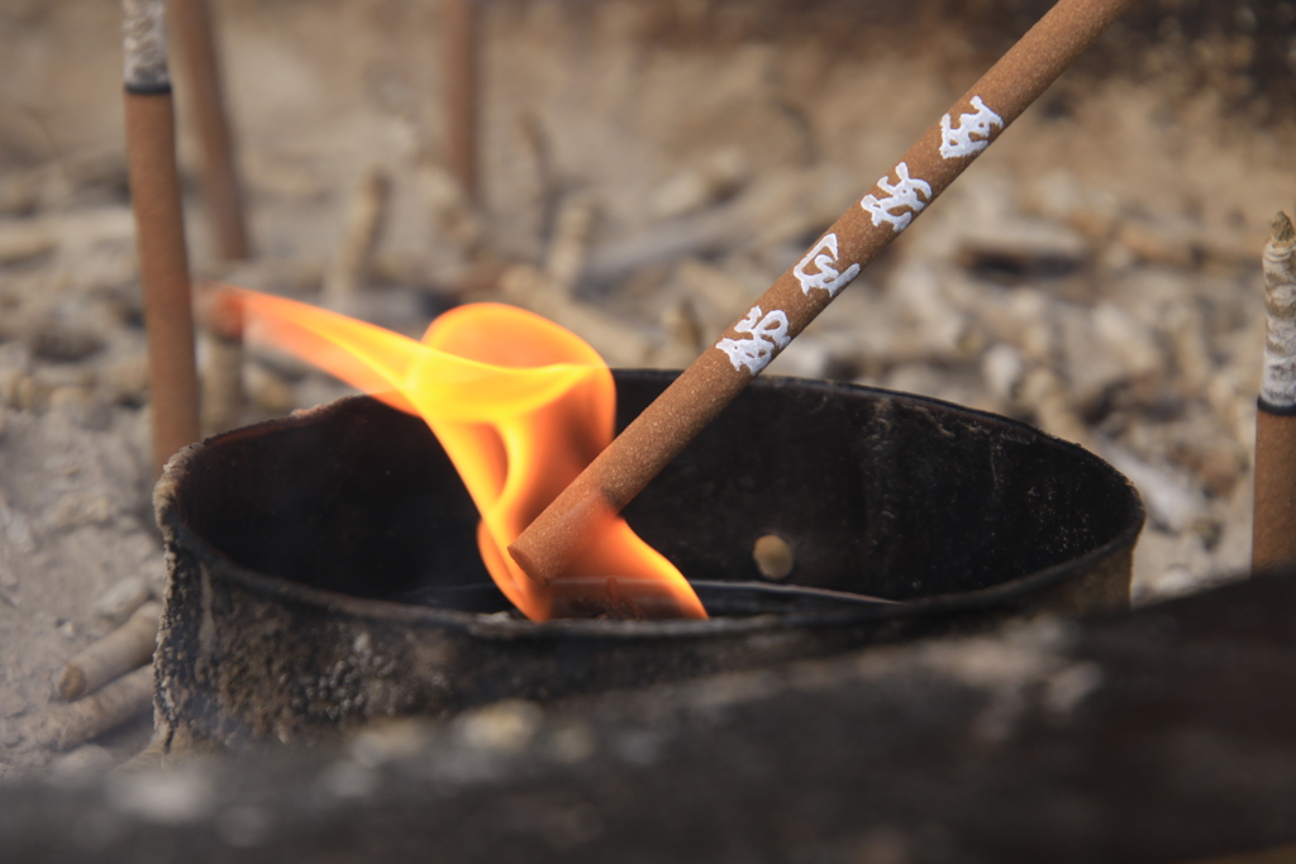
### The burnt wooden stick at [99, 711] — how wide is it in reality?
About 4 mm.

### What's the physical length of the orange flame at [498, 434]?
About 59 mm.

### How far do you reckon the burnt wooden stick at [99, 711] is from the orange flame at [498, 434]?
About 64 mm.

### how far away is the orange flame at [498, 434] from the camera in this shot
About 187 mm.

